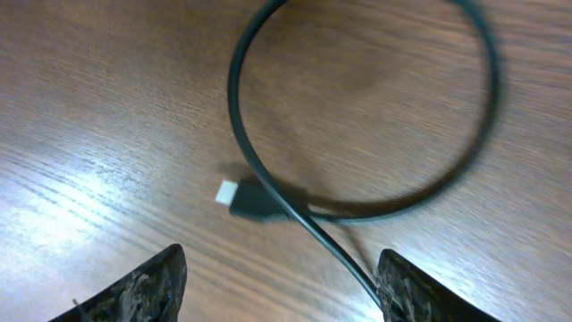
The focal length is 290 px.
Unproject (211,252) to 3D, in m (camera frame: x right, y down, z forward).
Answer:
(-0.048, 0.062, 0.194)

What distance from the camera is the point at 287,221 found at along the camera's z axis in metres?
0.17

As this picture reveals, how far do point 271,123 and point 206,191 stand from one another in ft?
0.20

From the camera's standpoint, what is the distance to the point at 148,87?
0.592 feet

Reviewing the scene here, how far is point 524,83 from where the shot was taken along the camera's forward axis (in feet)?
0.43

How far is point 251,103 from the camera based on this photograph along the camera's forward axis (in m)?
0.17

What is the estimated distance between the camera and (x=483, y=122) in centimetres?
13.9

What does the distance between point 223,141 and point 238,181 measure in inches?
1.00

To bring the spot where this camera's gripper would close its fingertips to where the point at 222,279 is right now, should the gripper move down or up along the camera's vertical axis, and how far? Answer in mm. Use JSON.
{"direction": "down", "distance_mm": 46}

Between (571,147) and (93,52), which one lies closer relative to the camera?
(571,147)

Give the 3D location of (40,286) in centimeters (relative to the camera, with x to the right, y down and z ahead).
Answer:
(-20.9, 10.9, 24.7)

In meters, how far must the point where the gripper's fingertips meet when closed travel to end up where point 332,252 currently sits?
0.08

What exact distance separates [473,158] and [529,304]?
84 mm

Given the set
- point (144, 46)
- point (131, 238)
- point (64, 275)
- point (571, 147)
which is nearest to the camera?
point (571, 147)

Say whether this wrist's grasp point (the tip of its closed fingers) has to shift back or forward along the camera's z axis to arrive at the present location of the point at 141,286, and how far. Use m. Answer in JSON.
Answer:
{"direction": "back", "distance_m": 0.027}

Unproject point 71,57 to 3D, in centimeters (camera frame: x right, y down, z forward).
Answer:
(-14.0, -6.8, 19.1)

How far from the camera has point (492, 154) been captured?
14.1 centimetres

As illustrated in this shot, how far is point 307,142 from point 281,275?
8.7cm

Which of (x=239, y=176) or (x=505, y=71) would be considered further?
(x=239, y=176)

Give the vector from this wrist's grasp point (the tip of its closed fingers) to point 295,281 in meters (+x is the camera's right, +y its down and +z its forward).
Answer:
(0.008, 0.042, 0.088)

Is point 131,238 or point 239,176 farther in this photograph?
point 131,238

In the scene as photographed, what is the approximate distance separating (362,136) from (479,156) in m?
0.06

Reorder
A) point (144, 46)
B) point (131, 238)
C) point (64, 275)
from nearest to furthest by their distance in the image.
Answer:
point (144, 46), point (131, 238), point (64, 275)

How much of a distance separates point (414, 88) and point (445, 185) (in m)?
0.05

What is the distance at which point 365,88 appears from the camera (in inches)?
5.88

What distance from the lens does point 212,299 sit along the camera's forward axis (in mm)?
202

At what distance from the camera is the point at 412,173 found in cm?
15.2
